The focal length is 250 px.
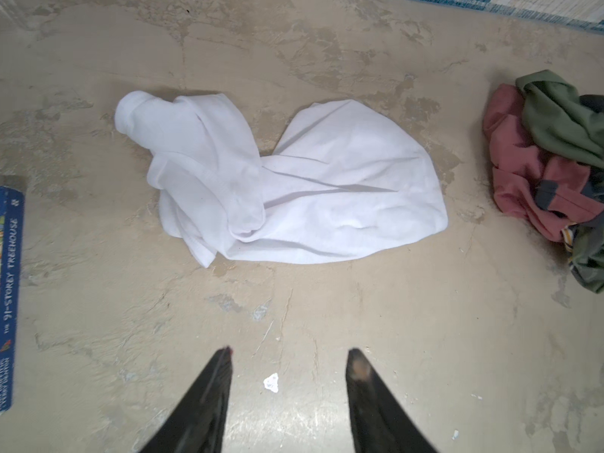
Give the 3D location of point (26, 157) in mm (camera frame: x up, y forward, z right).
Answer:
(71, 262, -306)

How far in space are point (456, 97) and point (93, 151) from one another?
20.28 inches

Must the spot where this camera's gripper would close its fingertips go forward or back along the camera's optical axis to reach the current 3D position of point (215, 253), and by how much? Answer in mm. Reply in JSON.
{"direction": "forward", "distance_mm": 180}

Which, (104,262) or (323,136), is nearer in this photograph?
(104,262)

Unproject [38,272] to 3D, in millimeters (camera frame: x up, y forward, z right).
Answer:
(-45, 247, -272)

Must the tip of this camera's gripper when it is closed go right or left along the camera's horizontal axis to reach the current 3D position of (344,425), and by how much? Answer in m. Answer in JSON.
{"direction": "right", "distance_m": 0.052}

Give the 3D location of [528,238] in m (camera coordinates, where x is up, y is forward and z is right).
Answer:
(-0.016, 0.391, 0.329)

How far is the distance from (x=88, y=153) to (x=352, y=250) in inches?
12.88

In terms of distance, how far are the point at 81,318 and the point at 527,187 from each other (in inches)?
21.78

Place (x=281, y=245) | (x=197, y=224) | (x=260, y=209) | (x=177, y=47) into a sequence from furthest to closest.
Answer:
(x=177, y=47)
(x=281, y=245)
(x=260, y=209)
(x=197, y=224)

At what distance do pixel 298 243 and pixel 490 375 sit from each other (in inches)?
11.37

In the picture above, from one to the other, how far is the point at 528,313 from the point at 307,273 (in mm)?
312

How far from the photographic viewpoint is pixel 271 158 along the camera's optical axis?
1.016 feet

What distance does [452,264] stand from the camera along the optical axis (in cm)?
35.7

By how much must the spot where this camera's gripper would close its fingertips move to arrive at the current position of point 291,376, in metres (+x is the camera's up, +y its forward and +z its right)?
(-0.107, 0.191, -0.006)

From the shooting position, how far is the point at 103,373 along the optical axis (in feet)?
0.809

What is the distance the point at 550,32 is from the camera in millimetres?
488

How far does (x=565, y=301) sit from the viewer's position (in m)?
0.386

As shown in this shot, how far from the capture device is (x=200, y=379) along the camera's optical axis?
7.5 centimetres

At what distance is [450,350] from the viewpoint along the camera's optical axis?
33.4 centimetres

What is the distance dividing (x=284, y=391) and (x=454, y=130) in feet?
1.358

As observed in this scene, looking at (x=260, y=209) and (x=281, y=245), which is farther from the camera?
(x=281, y=245)

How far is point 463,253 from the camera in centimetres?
36.4

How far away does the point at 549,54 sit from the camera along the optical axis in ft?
1.563

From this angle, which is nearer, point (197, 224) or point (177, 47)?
point (197, 224)

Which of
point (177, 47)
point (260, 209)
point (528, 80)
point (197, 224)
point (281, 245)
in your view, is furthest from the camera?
point (528, 80)

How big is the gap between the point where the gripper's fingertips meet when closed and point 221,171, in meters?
0.204
